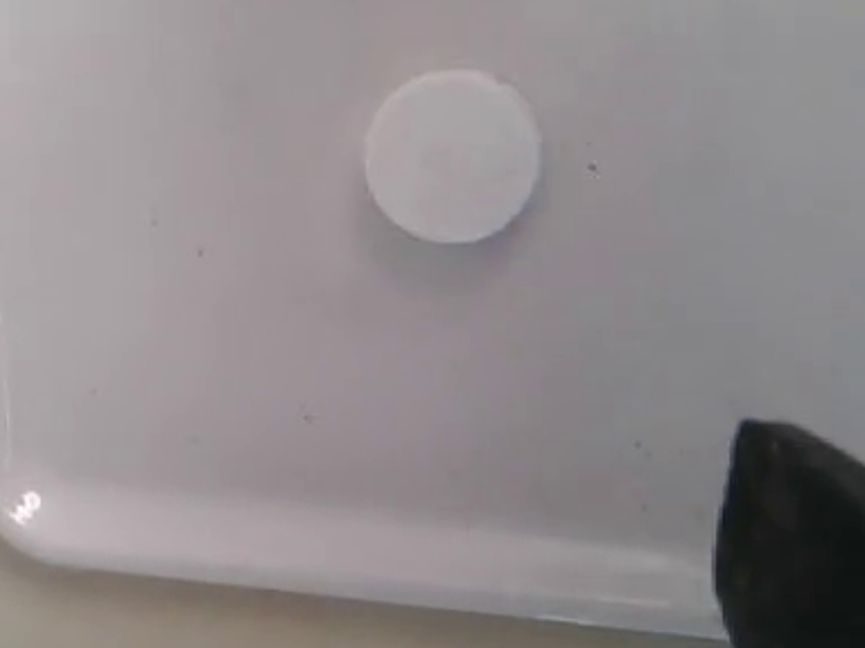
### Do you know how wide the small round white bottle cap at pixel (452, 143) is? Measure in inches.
1.6 inches

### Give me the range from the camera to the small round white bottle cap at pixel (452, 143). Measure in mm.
259 millimeters

